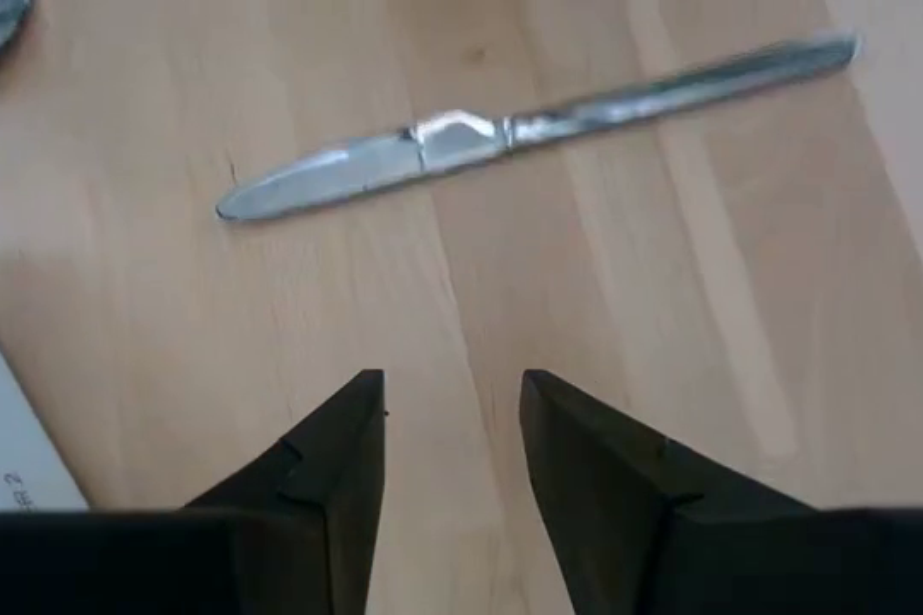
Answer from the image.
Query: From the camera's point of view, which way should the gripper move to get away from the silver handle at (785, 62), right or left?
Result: Left
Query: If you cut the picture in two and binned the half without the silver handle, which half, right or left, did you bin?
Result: Left
